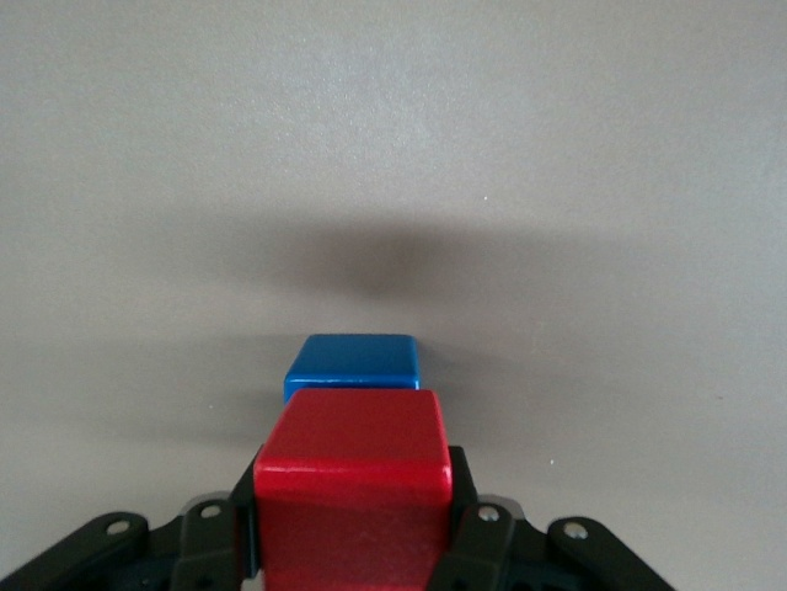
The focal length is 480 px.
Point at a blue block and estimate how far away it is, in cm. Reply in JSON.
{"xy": [353, 366], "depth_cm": 18.3}
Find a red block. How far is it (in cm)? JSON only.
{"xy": [353, 482], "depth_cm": 12.4}
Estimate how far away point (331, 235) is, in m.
0.21
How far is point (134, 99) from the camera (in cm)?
19.3
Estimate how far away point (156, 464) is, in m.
0.23
